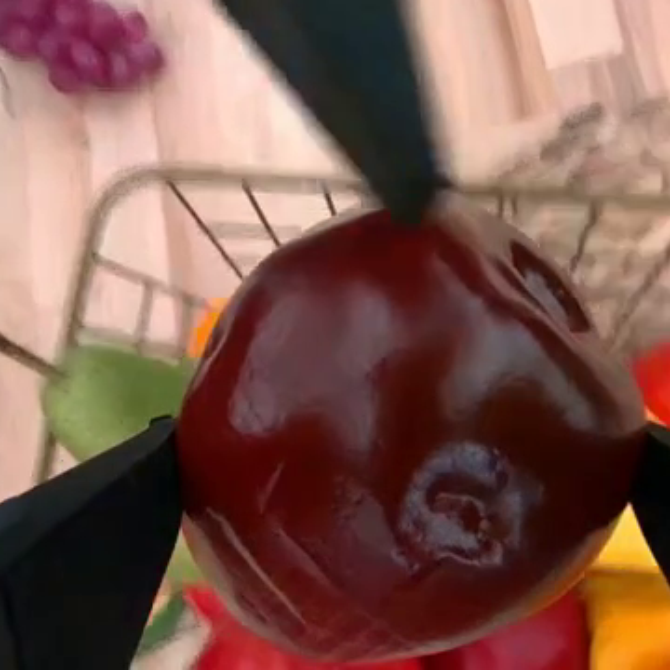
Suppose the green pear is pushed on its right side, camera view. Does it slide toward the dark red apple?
No
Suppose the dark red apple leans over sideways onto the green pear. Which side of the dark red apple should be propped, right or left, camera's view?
Left
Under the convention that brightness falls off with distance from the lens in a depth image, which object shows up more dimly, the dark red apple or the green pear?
The green pear
